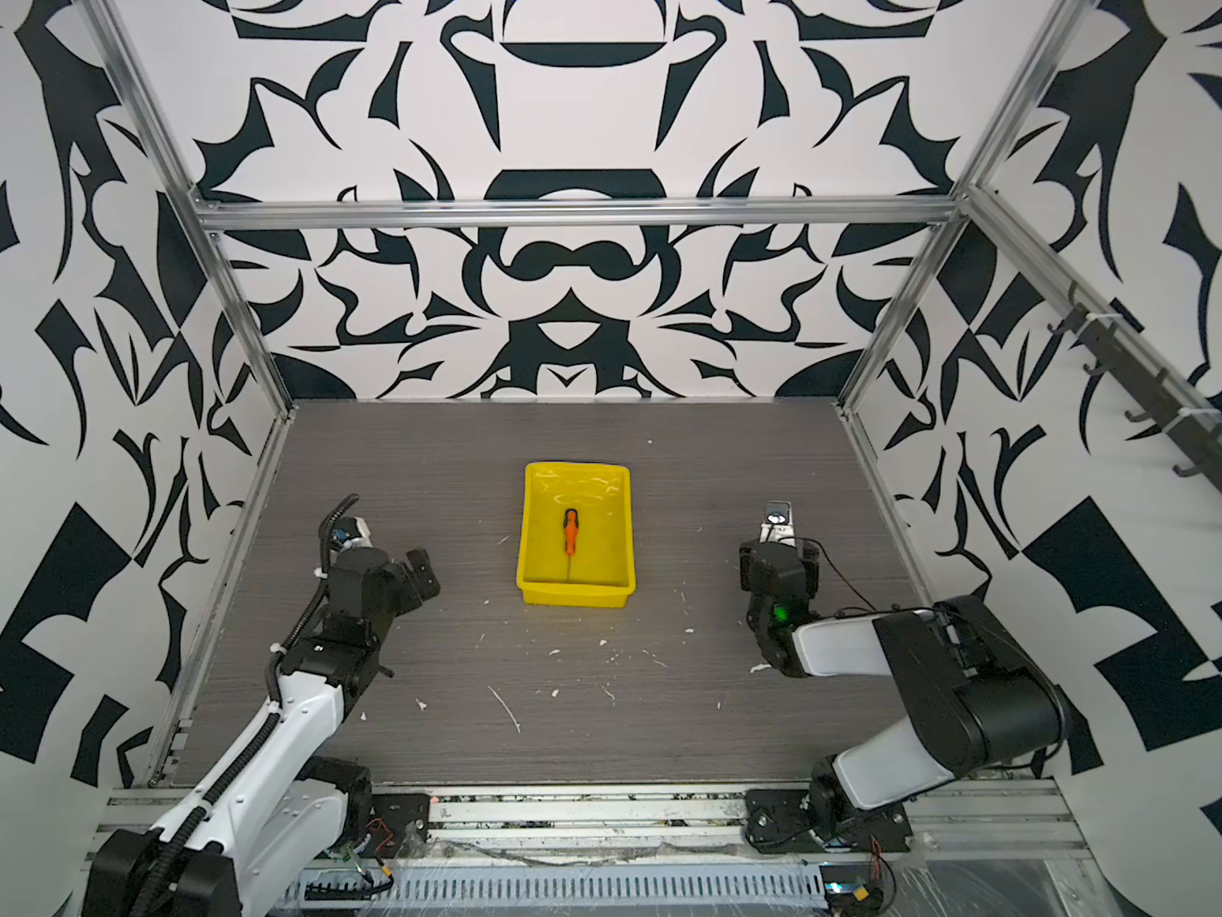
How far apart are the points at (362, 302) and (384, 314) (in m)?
0.04
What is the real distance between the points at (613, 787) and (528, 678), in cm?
18.4
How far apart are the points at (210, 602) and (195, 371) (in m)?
0.39
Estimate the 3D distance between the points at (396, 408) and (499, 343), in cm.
26.1
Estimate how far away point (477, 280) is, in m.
1.07
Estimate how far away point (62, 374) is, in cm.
71.1
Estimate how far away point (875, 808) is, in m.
0.63
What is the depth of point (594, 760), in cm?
80.6
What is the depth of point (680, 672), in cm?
88.4
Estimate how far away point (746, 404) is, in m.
1.26
